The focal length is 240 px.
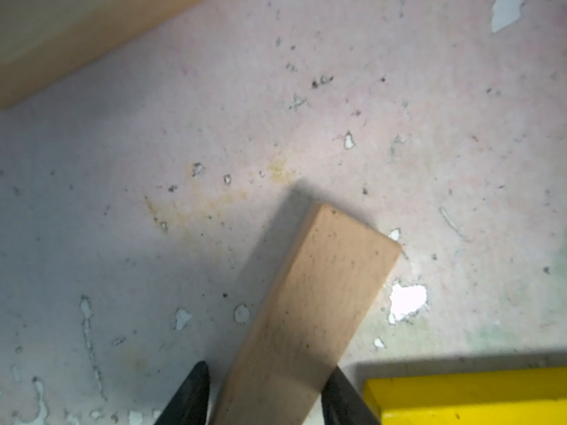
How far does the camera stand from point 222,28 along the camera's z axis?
0.251 feet

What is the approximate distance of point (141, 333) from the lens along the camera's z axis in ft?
0.28

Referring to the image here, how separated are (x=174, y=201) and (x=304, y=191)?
1.77 inches

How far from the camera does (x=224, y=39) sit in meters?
0.08

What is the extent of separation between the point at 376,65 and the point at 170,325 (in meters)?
0.11

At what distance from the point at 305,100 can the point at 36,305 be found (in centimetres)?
11.8

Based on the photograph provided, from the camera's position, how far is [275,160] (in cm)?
8.2

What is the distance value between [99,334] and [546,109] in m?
0.17

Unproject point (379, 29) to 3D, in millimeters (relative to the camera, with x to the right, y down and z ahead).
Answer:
(29, -53, 81)

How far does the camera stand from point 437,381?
95mm

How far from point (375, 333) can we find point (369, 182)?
5.4 centimetres

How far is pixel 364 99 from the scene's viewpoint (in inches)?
3.26

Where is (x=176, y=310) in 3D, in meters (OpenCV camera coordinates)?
(-0.040, 0.034, 0.085)

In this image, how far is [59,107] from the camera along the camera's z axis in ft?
0.24

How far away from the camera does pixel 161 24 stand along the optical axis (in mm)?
74

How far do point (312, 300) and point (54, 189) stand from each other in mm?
93

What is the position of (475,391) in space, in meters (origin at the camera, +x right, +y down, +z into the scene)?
(0.070, 0.062, 0.090)

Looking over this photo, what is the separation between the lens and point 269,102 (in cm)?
8.0
